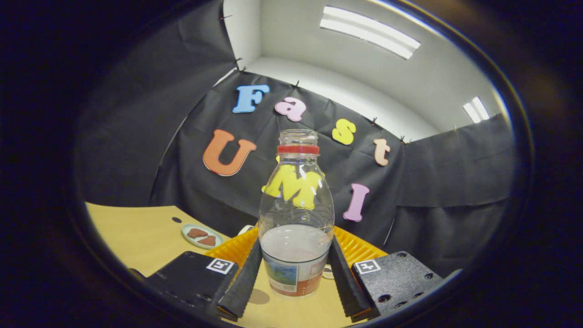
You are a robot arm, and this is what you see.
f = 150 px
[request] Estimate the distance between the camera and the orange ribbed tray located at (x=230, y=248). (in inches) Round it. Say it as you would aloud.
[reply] Four inches
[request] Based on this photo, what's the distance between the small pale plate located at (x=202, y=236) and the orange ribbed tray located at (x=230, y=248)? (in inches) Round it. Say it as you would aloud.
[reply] Twenty-six inches
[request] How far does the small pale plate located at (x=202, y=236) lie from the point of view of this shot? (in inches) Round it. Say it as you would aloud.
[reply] Twenty-one inches
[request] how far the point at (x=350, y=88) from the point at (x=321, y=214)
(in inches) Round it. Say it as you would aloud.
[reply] Seventy-three inches
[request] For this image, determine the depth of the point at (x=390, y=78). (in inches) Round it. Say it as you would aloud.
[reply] Fifty-three inches
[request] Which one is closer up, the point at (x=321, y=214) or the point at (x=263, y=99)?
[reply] The point at (x=321, y=214)
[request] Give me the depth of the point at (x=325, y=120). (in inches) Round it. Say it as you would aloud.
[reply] Forty-four inches
